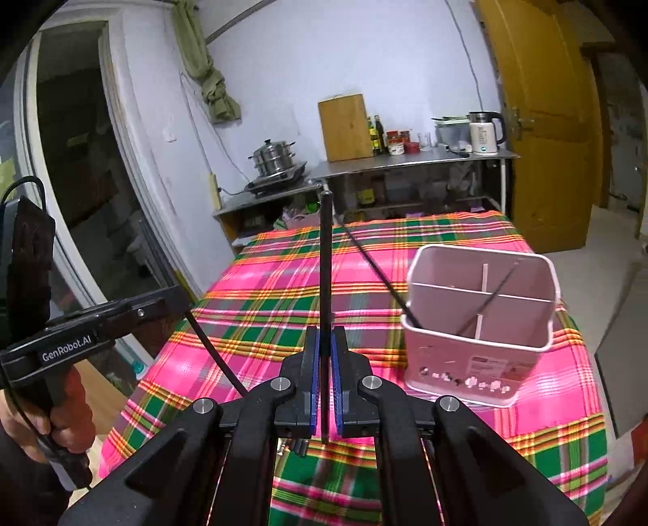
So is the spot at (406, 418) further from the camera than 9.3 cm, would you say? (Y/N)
N

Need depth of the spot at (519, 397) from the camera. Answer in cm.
19.1

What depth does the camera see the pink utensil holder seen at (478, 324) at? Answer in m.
0.194

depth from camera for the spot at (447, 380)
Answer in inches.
8.9

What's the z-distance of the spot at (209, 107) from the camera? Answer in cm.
137.7

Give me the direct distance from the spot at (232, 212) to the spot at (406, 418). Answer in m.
1.683

